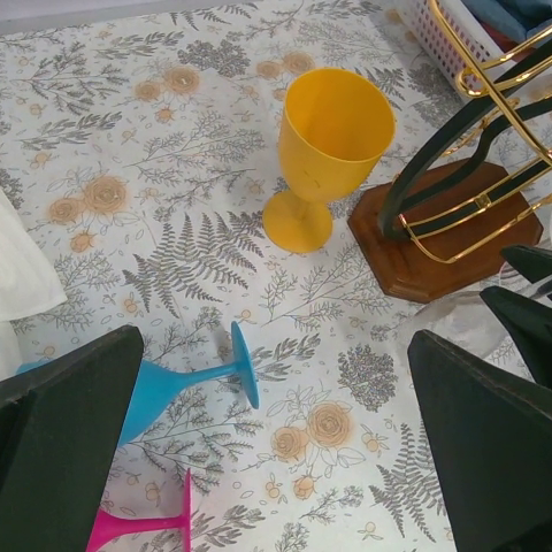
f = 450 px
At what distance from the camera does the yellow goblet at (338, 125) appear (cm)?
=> Estimated at 36.9 centimeters.
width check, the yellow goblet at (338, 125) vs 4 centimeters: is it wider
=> yep
